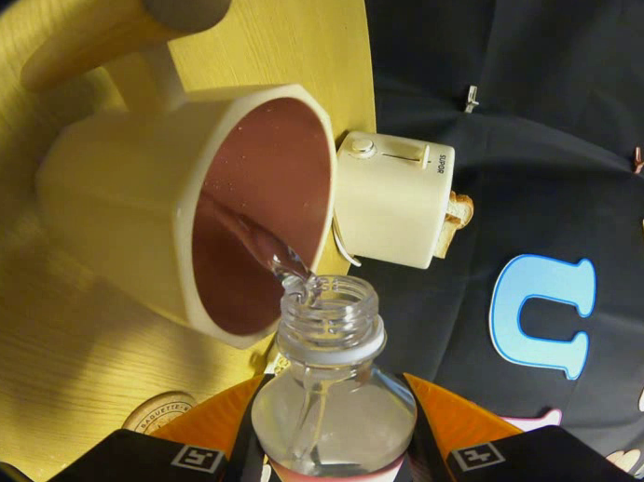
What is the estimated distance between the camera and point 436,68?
2.696 ft

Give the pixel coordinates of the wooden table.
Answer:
[6, 313]

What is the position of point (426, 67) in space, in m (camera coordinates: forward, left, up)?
(0.833, -0.341, 0.682)

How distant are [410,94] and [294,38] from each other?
0.886m

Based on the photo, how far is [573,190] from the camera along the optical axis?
0.687 m

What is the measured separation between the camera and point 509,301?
56.1 centimetres

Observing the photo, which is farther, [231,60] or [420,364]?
[420,364]

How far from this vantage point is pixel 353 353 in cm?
8.5

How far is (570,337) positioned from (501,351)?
19.1cm

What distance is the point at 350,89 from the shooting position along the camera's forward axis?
41.9 centimetres

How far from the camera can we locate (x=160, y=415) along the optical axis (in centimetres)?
16.6

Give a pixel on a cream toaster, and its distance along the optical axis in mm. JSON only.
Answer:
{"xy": [393, 201], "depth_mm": 355}

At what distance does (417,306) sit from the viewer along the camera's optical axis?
0.597m

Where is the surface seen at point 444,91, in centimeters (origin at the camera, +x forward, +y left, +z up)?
(89.1, -41.8, 61.0)

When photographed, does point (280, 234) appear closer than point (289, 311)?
No

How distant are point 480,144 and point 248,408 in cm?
106.0

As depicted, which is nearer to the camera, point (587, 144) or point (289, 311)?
point (289, 311)

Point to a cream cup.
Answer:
(184, 210)

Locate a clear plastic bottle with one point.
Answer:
(333, 410)

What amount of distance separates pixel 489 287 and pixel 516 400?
0.296 meters

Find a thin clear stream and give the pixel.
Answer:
[258, 243]

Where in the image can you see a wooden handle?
(128,20)

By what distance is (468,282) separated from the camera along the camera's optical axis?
60.4 centimetres
